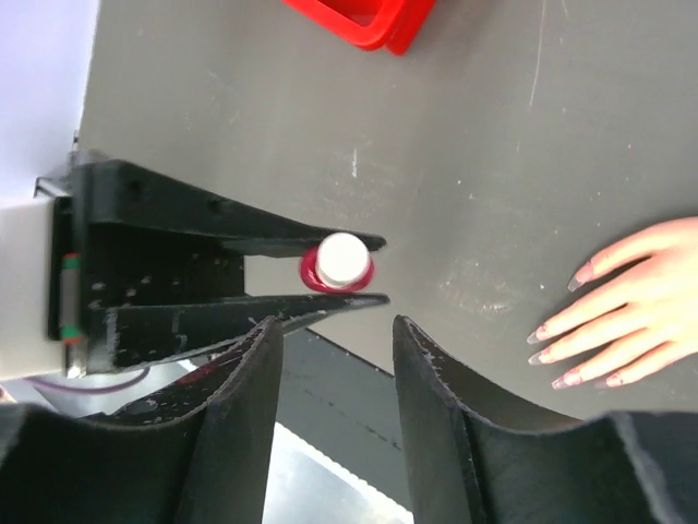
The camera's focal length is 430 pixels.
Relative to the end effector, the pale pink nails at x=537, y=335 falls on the right.
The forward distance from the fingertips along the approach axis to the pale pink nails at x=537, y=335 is 96 millimeters.
